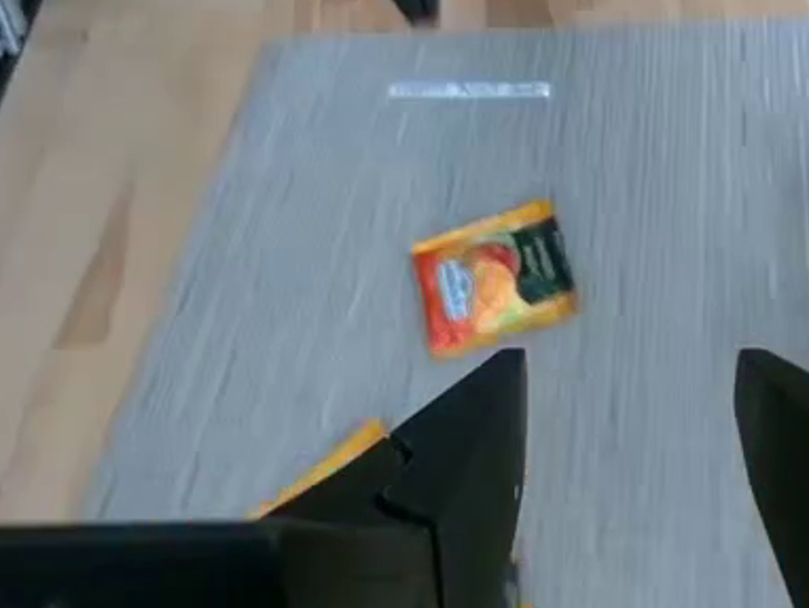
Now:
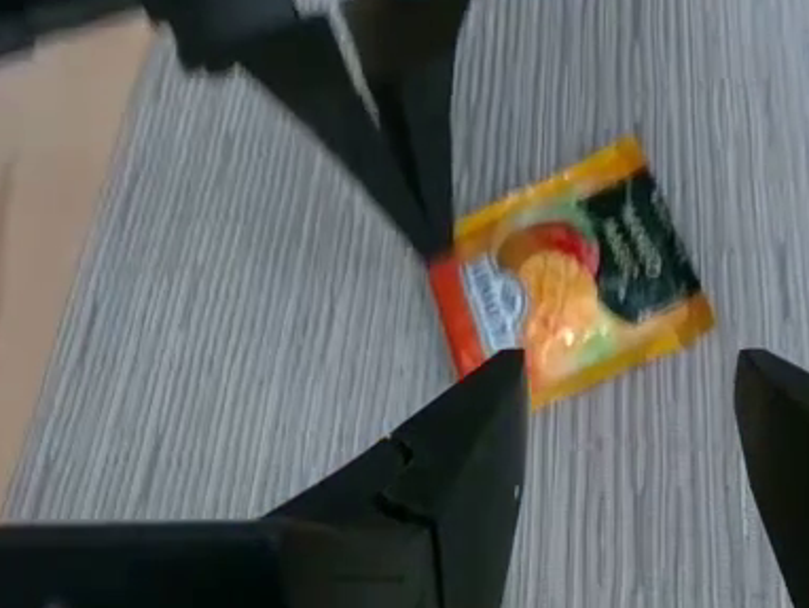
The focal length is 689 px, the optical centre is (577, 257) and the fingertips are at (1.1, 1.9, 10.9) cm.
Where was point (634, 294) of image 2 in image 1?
[537, 288]
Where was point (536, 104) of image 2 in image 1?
[494, 170]
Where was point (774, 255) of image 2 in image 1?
[619, 273]
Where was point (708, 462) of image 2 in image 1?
[569, 387]
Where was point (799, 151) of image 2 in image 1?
[643, 216]
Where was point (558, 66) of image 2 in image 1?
[510, 147]
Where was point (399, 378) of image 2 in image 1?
[392, 327]
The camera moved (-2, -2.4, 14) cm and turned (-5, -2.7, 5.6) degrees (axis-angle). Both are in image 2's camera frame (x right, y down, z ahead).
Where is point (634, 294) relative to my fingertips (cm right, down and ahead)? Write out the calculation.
In image 1: (537, 288)
Lens distortion: small
Without the rotation = (537, 288) rotated by (5, 2.7, -5.6) degrees = (570, 230)
Disparity in x = 570 - 634 = -64 px
Pixels from centre = 570 - 577 = -7 px
Depth = (focal length · move right - pixels from centre · move ahead) / disparity = (689 · (-2) - (-7) · 14) / (-64) = (-1378 - (-98)) / (-64) = -1280 / (-64) = 20.0 cm
Right of the camera = (x - centre x) · depth / focal length = (634 - 577) · 20.0 / 689 = 1.7 cm
Down from the camera = (y - centre y) · depth / focal length = (294 - 257) · 20.0 / 689 = 1.1 cm
From the fingertips = (right, down, depth) - fingertips = (1.7, 1.1, 20.0) - (1.1, 1.9, 10.9) = (0.6, -0.8, 9.1) cm
Between the fingers? no
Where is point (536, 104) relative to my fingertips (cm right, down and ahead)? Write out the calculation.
In image 1: (494, 170)
Lens distortion: small, but the parallax is too slight for a reliable depth
Depth ≈ 23.1 cm
Right of the camera = (x - centre x) · depth / focal length = (536 - 577) · 23.1 / 689 = -1.4 cm
Down from the camera = (y - centre y) · depth / focal length = (104 - 257) · 23.1 / 689 = -5.1 cm
From the fingertips = (right, down, depth) - fingertips = (-1.4, -5.1, 23.1) - (1.1, 1.9, 10.9) = (-2.5, -7.0, 12.2) cm
Between the fingers? no
